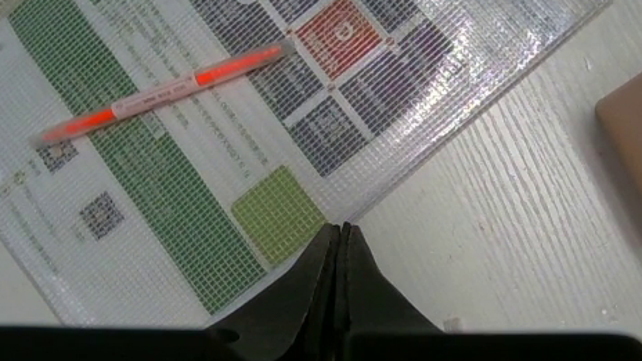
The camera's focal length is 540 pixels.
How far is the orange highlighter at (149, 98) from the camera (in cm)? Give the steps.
Physical span ≈ 15.6 cm
Opposite edges: (32, 143), (293, 45)
Apparent span = √((293 - 32)² + (143 - 45)²) = 279 px
Depth = focal length · physical span / apparent span = 540 · 15.6 / 279 = 30.2 cm
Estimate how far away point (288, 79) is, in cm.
28.1
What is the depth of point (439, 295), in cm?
26.7
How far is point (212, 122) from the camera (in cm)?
28.5
